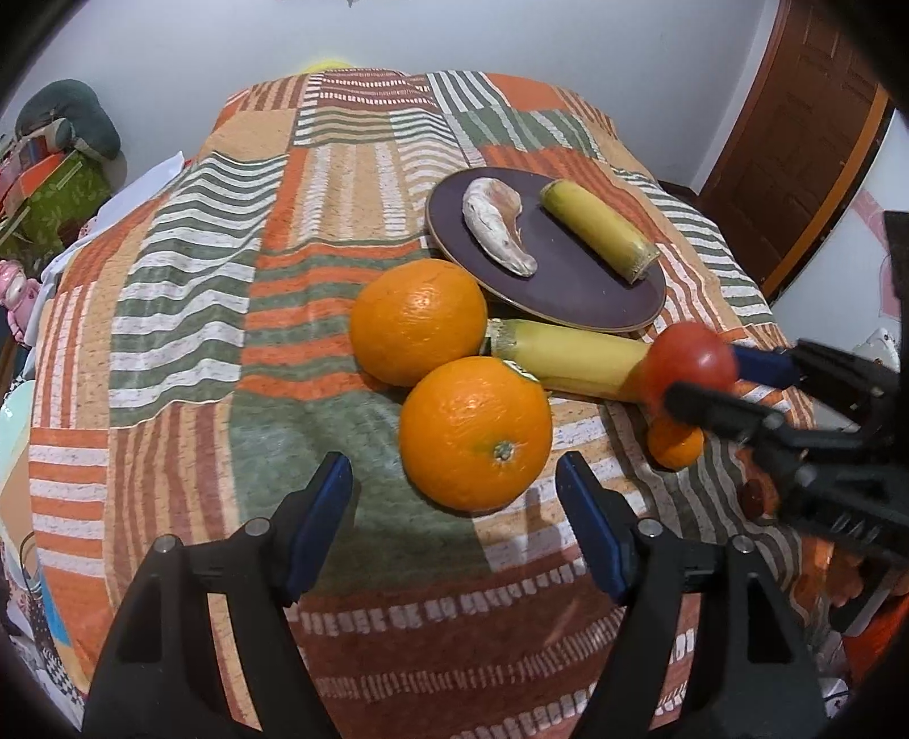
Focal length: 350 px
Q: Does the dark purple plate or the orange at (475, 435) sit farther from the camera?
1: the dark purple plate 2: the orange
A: 1
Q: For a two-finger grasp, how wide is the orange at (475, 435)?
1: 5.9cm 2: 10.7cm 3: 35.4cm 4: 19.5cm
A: 1
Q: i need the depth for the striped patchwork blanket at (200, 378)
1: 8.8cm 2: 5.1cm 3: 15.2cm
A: 3
